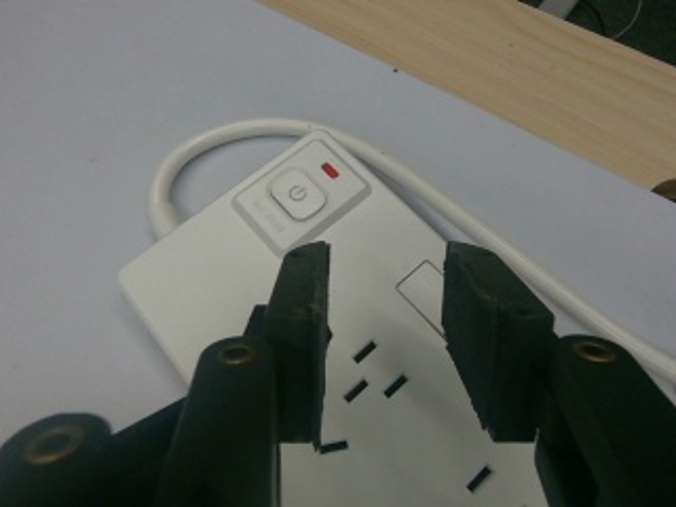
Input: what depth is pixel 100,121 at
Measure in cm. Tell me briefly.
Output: It's roughly 19.8 cm from the lens.
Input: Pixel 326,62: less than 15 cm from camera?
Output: no
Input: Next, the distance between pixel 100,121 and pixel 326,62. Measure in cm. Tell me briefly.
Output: Close to 10.2 cm.
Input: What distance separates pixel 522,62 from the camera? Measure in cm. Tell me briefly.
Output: Approximately 23.3 cm.
